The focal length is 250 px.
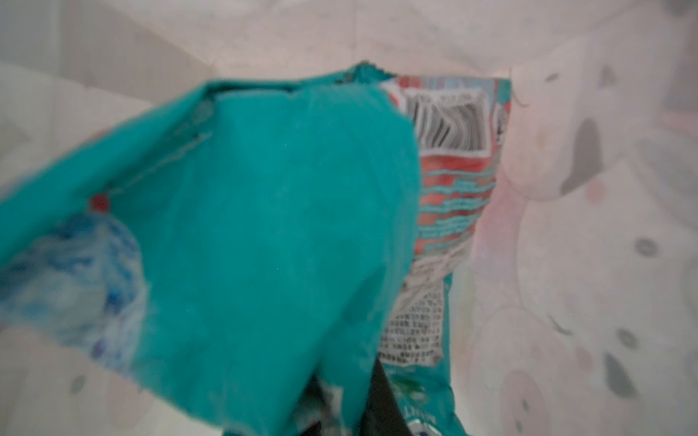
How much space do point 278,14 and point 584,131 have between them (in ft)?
0.360

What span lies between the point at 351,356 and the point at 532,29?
0.108 m

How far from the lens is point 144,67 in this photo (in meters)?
0.093

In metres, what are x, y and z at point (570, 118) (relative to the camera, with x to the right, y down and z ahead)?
(0.074, -0.031, 0.085)

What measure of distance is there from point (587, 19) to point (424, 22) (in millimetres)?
50

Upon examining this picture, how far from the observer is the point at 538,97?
84 millimetres

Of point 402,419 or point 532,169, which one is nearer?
point 402,419

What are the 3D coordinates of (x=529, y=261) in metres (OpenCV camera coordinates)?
(0.070, 0.016, 0.100)

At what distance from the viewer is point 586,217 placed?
0.302 ft

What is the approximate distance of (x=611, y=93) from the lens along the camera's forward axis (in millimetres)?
82

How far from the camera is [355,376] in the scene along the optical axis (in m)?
0.065

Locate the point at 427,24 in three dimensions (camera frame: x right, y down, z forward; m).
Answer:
(0.025, -0.059, 0.079)

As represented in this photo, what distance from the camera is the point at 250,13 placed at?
82 millimetres

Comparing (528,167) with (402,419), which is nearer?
(402,419)

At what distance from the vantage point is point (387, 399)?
0.066 meters

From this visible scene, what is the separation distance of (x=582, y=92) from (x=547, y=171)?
0.025 metres

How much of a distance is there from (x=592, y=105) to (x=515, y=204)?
0.121 ft

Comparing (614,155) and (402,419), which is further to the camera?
(614,155)

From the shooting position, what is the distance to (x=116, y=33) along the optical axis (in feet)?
0.297

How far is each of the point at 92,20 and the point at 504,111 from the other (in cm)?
15.3

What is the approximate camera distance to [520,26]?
79mm
